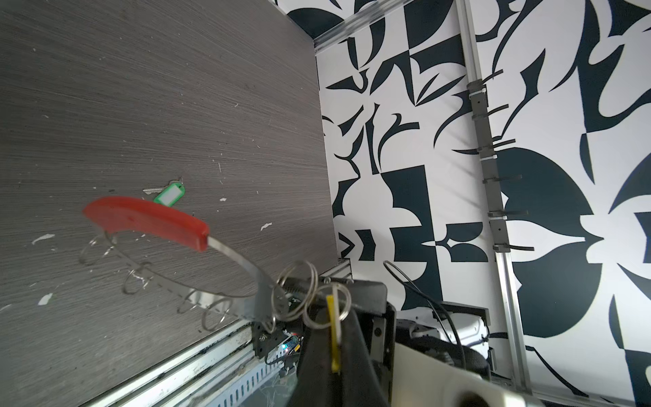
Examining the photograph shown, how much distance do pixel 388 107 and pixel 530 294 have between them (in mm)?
591

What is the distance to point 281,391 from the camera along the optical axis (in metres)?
0.47

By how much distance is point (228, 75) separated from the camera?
1.542 feet

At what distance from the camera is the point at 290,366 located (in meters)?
0.51

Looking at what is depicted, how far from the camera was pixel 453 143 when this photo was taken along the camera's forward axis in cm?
62.3

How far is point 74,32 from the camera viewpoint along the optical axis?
28.3 cm

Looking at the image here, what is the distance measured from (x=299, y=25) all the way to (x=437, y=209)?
692mm

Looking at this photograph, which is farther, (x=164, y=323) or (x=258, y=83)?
(x=258, y=83)

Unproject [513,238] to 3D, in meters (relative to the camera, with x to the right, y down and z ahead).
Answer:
(0.438, 0.101, 0.554)

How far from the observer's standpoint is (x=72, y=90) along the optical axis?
27.6 centimetres

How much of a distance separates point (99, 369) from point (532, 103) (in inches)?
34.79

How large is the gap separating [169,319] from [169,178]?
196 millimetres

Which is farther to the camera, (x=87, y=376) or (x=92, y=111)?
(x=92, y=111)

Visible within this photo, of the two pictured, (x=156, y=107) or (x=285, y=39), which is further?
(x=285, y=39)

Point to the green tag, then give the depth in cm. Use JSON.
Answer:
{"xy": [169, 194], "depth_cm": 34.6}

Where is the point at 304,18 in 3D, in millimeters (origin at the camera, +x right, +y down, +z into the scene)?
(-94, -523, 722)

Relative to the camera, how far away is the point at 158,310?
32.0 centimetres

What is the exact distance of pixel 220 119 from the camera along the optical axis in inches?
17.40
